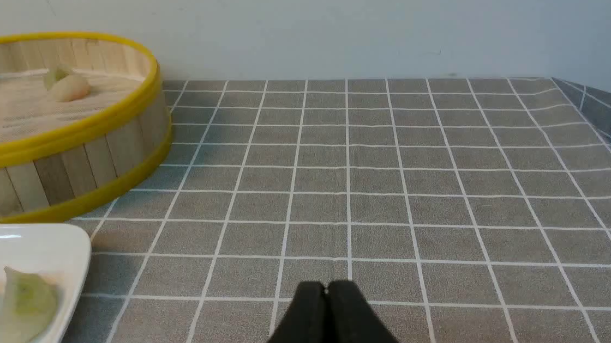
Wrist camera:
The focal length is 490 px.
How far back from the lens is the spot at pixel column 472, row 328 in cm? Answer in JSON.
Answer: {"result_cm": 28.0}
Give me the range from the camera to the spot at pixel column 435, row 138. Give it in cm. Answer in JSON.
Answer: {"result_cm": 46.6}
Which one is more in the foreground, the spot at pixel column 408, row 44 or the spot at pixel column 114, row 194? Answer in JSON.
Answer: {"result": "spot at pixel column 114, row 194"}
Find out if the spot at pixel column 446, row 137 is farther than 70 cm from the camera
Answer in JSON.
Answer: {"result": false}
